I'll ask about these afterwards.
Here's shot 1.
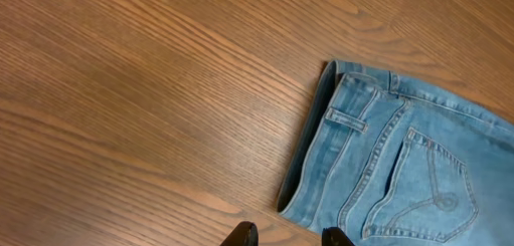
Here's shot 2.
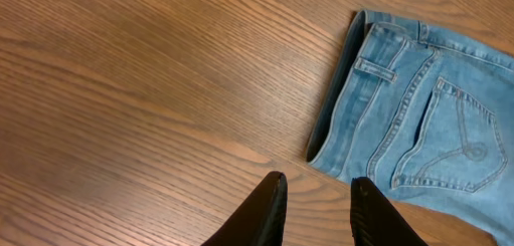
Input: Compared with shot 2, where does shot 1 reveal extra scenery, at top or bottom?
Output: top
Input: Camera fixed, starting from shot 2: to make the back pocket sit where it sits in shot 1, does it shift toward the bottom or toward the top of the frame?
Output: toward the bottom
